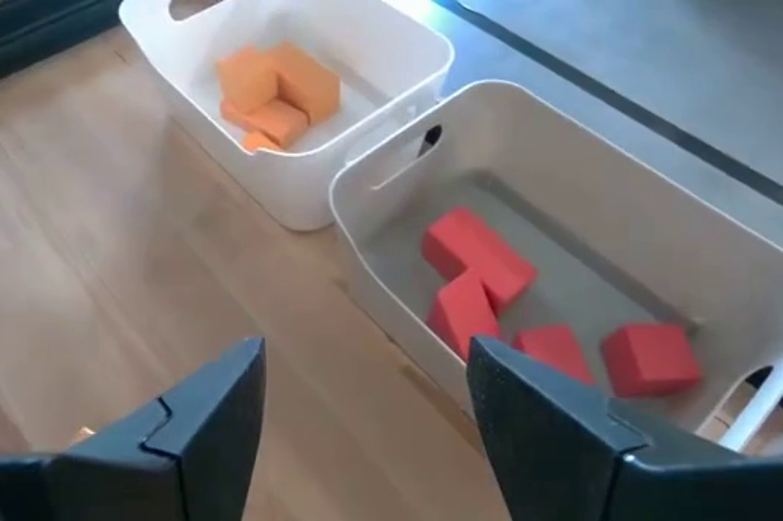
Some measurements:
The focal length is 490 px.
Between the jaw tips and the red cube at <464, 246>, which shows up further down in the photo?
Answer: the jaw tips
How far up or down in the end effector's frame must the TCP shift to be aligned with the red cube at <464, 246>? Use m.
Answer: 0.029 meters down
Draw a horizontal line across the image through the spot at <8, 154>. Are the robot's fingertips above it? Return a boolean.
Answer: false
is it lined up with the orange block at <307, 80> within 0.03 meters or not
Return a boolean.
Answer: false
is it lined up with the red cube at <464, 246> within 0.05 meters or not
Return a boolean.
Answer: false
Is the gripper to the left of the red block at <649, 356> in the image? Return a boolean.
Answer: true
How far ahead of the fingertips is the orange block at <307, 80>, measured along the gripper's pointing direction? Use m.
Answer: ~0.287 meters
